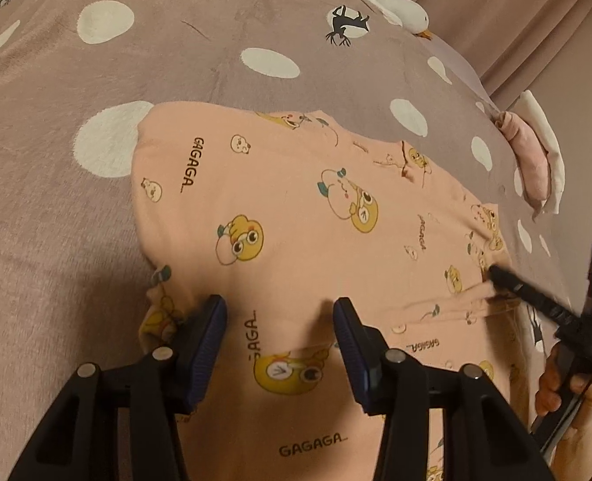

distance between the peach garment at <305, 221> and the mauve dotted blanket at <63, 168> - 14.3 centimeters.
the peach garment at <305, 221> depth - 14.4 centimeters.
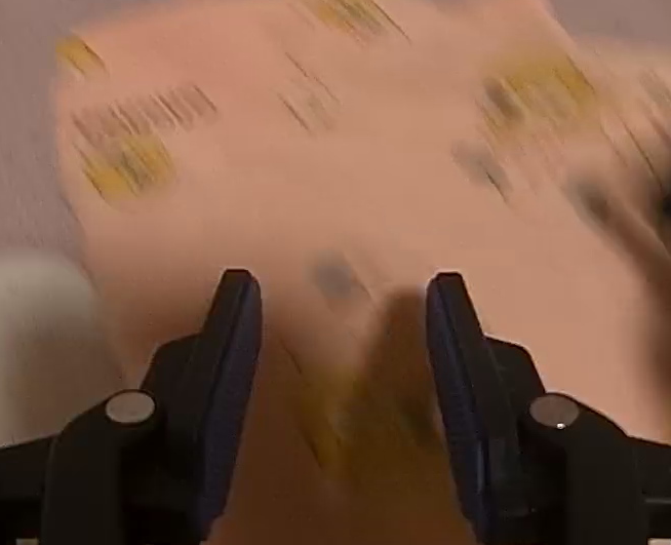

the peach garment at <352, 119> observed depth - 16.6 centimeters.
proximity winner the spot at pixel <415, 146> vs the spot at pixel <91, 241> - The spot at pixel <91, 241>.
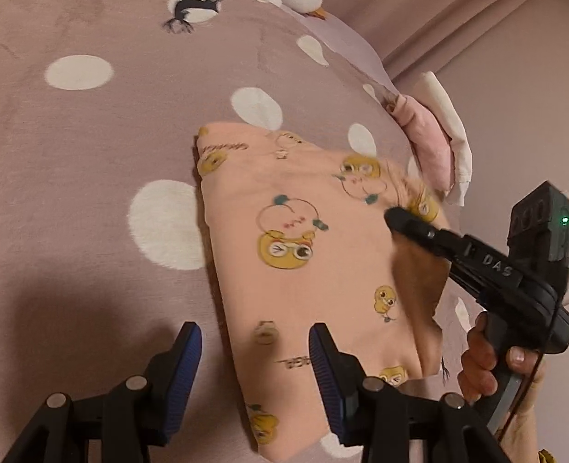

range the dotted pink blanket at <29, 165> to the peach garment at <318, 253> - 19.5 centimeters.
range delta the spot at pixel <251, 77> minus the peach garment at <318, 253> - 13.0 centimeters.
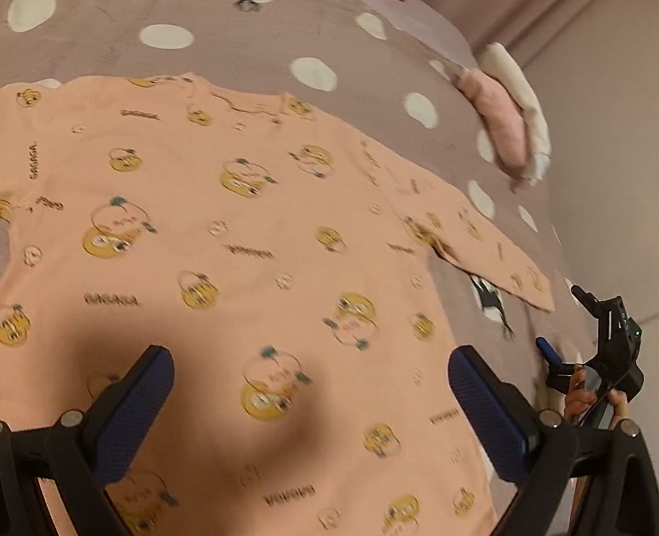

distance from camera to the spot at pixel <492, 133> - 55.9 centimeters.
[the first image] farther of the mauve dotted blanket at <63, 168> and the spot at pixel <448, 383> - The mauve dotted blanket at <63, 168>.
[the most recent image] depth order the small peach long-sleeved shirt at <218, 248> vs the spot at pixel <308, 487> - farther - The small peach long-sleeved shirt at <218, 248>.
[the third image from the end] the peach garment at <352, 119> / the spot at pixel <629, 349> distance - 9.7 centimeters.
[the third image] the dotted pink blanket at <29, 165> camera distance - 11.7 centimeters.
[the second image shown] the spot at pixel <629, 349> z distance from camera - 15.4 centimeters.
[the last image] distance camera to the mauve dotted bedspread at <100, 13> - 22.2 centimeters.
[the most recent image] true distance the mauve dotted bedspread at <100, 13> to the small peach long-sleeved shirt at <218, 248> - 34.5 centimeters.
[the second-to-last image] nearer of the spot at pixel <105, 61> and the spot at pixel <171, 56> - The spot at pixel <105, 61>.
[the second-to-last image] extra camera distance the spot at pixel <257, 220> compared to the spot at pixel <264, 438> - 5.1 centimeters.
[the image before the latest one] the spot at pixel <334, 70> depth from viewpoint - 40.8 centimeters.
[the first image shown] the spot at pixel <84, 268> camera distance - 9.4 centimeters.
